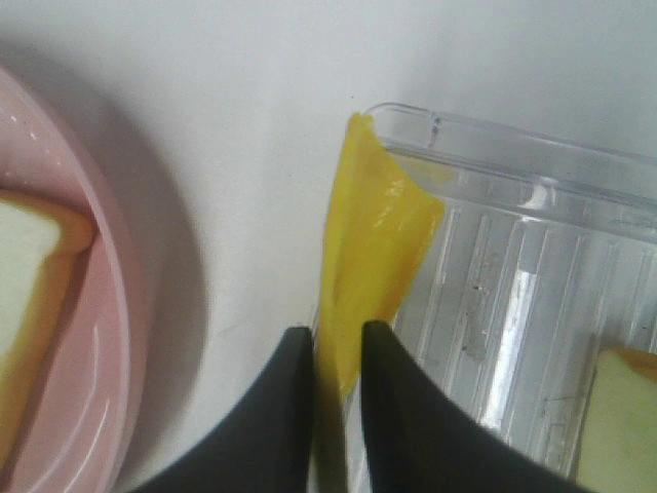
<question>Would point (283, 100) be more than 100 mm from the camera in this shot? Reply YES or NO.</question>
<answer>YES</answer>
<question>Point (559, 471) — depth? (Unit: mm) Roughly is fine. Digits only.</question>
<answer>175</answer>
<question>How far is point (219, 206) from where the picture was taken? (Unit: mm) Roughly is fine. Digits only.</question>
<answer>181</answer>
